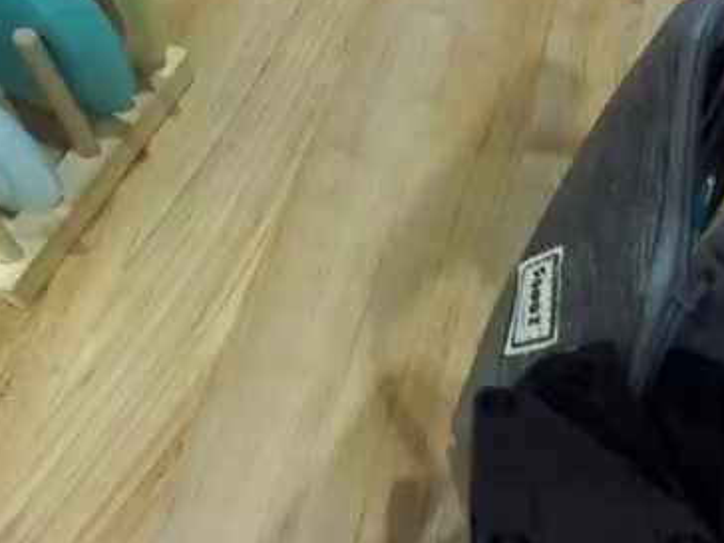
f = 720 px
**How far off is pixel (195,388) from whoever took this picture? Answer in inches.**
10.3 inches or so.

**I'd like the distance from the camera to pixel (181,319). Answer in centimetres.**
Estimated at 27.6 centimetres.

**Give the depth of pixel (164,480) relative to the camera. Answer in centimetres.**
24.5 centimetres.

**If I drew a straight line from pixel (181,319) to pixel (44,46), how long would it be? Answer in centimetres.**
Approximately 9.9 centimetres.

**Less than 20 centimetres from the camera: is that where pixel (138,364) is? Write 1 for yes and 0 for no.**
0

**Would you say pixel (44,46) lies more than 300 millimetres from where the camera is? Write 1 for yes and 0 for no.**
0

